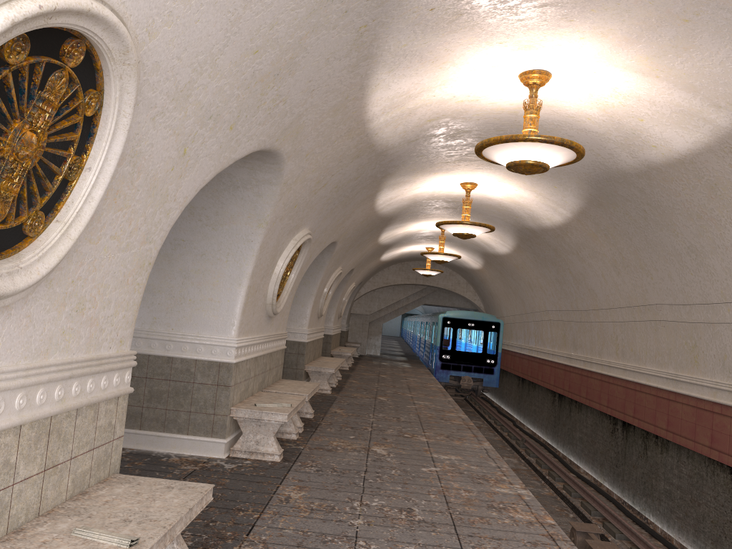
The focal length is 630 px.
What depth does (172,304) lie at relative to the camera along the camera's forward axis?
6630mm

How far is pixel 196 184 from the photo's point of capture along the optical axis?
13.4ft

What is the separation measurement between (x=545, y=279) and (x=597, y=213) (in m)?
5.22

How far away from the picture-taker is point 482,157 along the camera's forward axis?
6182 mm

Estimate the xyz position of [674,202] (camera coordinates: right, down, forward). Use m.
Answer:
(3.56, -0.83, 7.32)

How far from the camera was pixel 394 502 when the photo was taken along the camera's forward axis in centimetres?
552

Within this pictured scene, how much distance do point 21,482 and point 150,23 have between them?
2.06 meters

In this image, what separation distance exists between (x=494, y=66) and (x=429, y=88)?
0.64 meters

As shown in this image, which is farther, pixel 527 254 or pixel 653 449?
pixel 527 254

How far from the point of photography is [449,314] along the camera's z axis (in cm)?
2104

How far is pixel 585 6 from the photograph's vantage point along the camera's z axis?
15.3ft

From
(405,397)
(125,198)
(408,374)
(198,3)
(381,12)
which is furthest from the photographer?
(408,374)

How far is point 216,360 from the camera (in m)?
6.55

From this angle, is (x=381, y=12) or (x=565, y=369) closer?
(x=381, y=12)

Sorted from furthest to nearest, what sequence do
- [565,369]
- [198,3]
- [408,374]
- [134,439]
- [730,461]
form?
[408,374] → [565,369] → [730,461] → [134,439] → [198,3]

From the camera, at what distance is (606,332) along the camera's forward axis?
37.7 ft

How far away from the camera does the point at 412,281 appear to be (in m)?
25.1

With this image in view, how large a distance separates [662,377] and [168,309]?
6884 mm

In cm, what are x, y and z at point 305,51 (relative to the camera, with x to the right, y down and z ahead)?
(-39, -143, 406)

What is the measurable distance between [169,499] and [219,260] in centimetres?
345

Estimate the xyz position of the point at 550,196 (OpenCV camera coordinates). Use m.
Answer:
(2.93, -1.23, 10.08)

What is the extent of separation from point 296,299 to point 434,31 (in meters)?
8.33

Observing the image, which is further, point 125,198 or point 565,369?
point 565,369
